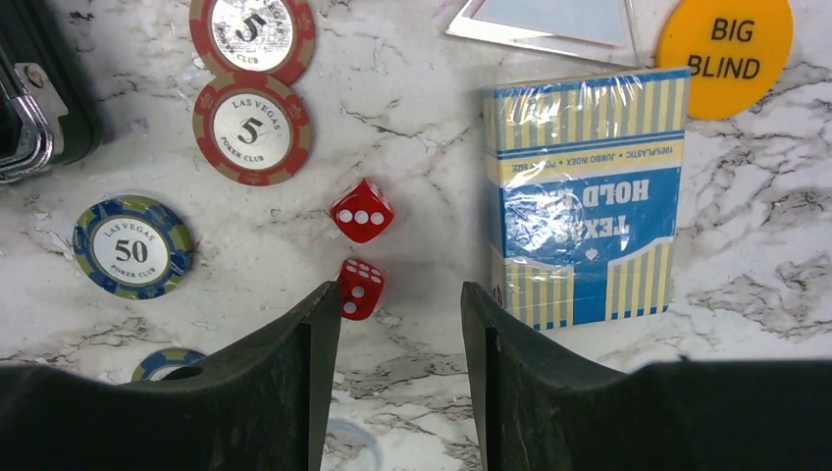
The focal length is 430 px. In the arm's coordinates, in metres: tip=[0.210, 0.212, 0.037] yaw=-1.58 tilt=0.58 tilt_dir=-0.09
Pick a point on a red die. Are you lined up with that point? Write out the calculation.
Red die: pixel (362, 213)
Spot straight below the gripper: (402, 266)
Gap right in the image ≈ -0.014 m
Gap up in the image ≈ 0.027 m
Image right, in the arm's axes = (cos(yaw), sin(yaw)) = (cos(-1.58), sin(-1.58)) = (-0.009, -1.000)
Image up, in the arm's axes = (-sin(yaw), cos(yaw)) = (1.000, -0.009)
Move = gap right × image right + gap up × image up = -0.014 × (-0.009, -1.000) + 0.027 × (1.000, -0.009) = (0.027, 0.014) m
New position = tip + move = (0.210, 0.212) + (0.027, 0.014) = (0.237, 0.226) m
Length of the move = √(0.027² + 0.014²) = 0.030 m
Lined up (within 0.02 m)? 0.030 ≥ 0.02, so no
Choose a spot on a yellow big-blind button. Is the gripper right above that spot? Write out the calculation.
Yellow big-blind button: pixel (726, 36)
Spot straight below the gripper: (402, 266)
Gap right in the image ≈ 0.117 m
Gap up in the image ≈ 0.085 m
Image right, in the arm's axes = (cos(yaw), sin(yaw)) = (cos(-1.58), sin(-1.58)) = (-0.009, -1.000)
Image up, in the arm's axes = (-sin(yaw), cos(yaw)) = (1.000, -0.009)
Move = gap right × image right + gap up × image up = 0.117 × (-0.009, -1.000) + 0.085 × (1.000, -0.009) = (0.084, -0.118) m
New position = tip + move = (0.210, 0.212) + (0.084, -0.118) = (0.294, 0.094) m
Length of the move = √(0.084² + (-0.118)²) = 0.145 m
Lined up (within 0.02 m)? 0.145 ≥ 0.02, so no
